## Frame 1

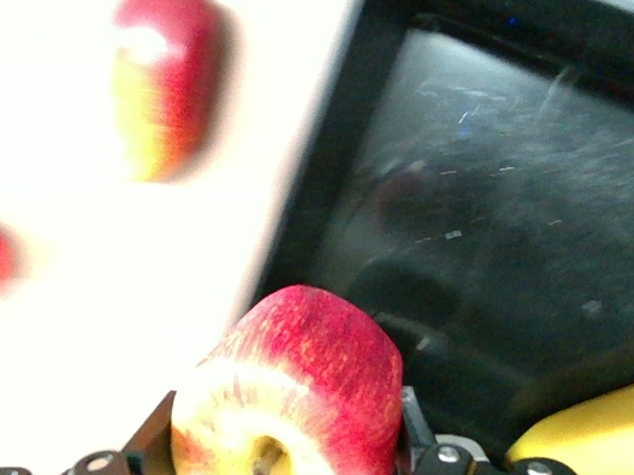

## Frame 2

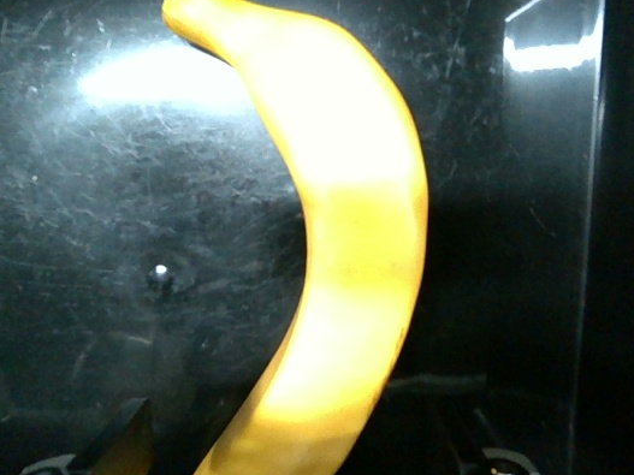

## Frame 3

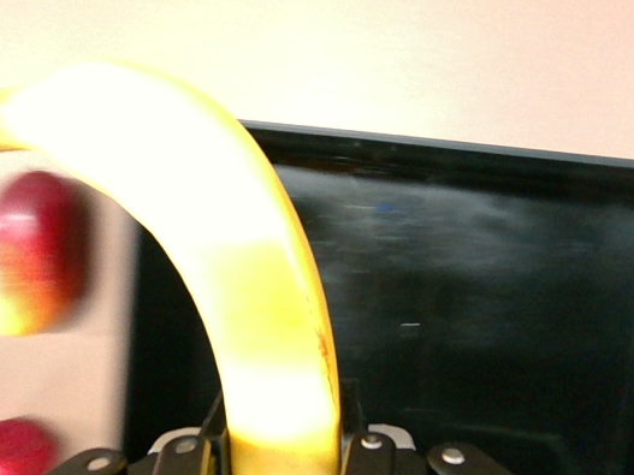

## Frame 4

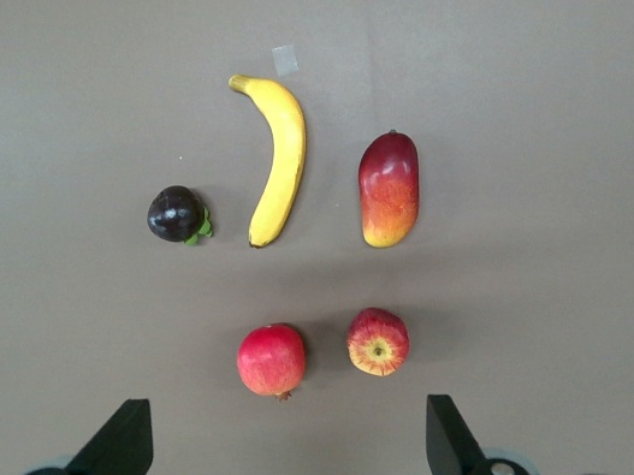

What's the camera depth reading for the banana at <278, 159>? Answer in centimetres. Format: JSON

{"answer_cm": 49.8}

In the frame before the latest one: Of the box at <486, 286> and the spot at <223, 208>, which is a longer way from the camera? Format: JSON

{"answer": "box at <486, 286>"}

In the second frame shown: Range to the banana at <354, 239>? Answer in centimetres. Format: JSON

{"answer_cm": 12.6}

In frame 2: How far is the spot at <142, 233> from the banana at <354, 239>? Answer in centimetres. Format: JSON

{"answer_cm": 8.0}

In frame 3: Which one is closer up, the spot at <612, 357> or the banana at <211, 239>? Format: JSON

{"answer": "banana at <211, 239>"}

